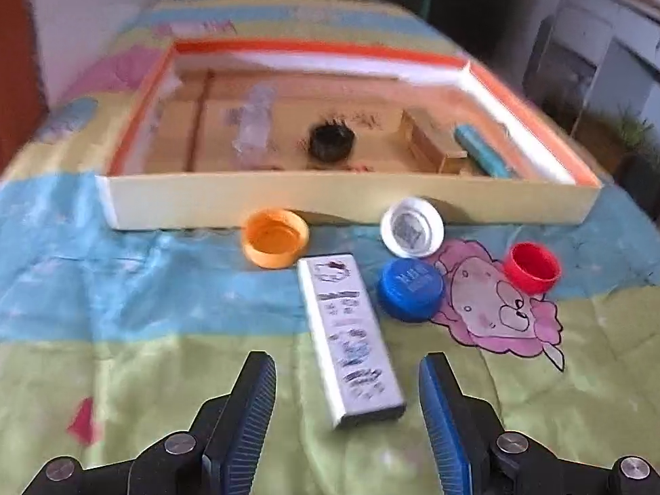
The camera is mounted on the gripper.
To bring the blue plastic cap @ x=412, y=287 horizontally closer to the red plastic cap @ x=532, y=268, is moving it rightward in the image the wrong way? no
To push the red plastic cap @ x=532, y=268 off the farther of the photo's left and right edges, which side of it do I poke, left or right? right
